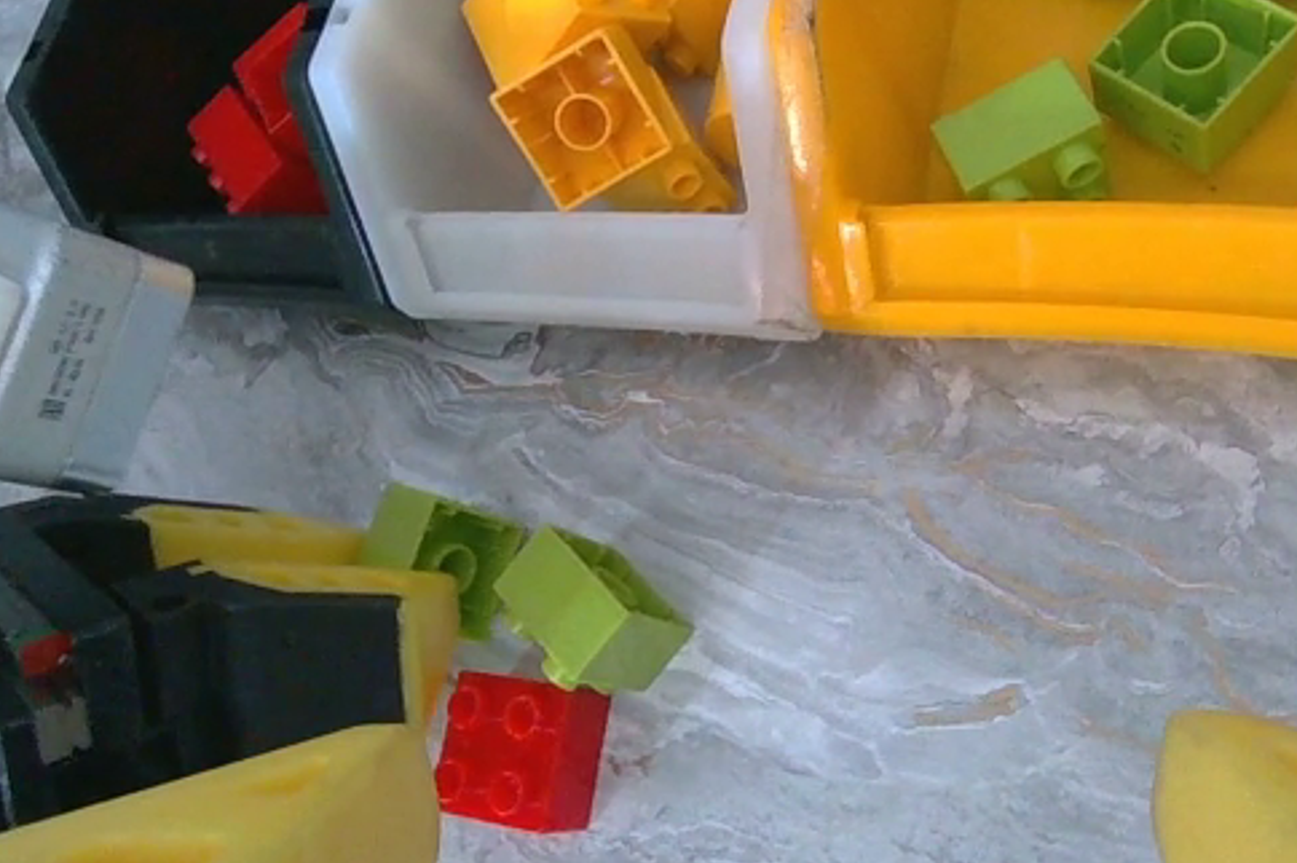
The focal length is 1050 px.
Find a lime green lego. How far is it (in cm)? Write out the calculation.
Position in the image: (574, 593)
Endpoints: (521, 551), (649, 680)
Size in the image = √((649 - 521)² + (680 - 551)²) = 182 px
Real size ≈ 4.2 cm
Distance = focal length × real size / size in the image = 1050 × 4.2 / 182 = 24.2 cm
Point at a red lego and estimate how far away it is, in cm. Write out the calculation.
Position in the image: (521, 759)
Endpoints: (445, 740), (596, 766)
Size in the image = √((596 - 445)² + (766 - 740)²) = 153 px
Real size ≈ 3.5 cm
Distance = focal length × real size / size in the image = 1050 × 3.5 / 153 = 24.0 cm
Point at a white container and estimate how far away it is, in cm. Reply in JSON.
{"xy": [462, 223], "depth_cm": 25.9}
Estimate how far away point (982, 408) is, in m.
0.24
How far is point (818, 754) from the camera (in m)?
0.23
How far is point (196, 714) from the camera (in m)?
0.18
